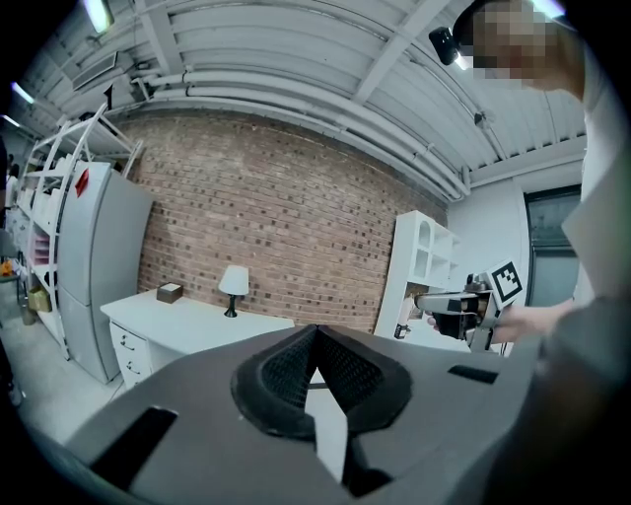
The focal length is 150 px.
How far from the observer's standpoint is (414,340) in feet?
3.39

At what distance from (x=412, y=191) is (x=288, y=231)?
162.1 centimetres

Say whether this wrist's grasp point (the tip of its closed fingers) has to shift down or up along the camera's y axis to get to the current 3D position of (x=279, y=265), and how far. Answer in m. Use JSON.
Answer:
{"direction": "down", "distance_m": 0.060}

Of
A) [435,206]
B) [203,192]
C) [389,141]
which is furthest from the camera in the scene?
[435,206]

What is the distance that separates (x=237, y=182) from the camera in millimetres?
1079

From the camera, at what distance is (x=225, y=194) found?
105.4 cm

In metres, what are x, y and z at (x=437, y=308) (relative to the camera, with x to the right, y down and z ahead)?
(0.202, 0.095, 0.201)

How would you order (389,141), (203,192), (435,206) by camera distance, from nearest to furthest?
1. (203,192)
2. (389,141)
3. (435,206)

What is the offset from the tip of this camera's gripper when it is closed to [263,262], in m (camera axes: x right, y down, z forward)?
(-0.429, 0.035, 1.027)

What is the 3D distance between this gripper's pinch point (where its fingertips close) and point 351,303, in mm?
1347

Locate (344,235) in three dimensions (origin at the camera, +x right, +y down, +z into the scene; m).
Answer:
(0.251, -0.150, 1.332)

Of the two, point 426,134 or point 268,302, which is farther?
point 426,134

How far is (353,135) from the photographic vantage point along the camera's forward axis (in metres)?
1.21

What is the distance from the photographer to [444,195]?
69.58 inches

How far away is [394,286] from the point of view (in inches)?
49.95

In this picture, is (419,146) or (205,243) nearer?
(205,243)

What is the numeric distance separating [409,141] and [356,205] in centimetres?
83.4

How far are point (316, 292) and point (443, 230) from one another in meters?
1.50

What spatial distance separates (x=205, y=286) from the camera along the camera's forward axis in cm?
100.4

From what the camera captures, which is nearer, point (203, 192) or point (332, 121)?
point (203, 192)

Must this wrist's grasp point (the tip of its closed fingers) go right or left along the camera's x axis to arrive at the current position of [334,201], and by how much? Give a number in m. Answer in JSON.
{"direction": "right", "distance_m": 0.154}

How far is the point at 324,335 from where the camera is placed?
0.10m

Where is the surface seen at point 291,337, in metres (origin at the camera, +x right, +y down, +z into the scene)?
(-0.016, 0.055, 0.087)

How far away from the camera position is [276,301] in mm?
1160

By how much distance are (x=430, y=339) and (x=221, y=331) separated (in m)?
1.67

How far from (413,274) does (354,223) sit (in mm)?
750

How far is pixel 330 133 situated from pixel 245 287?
5.363 ft
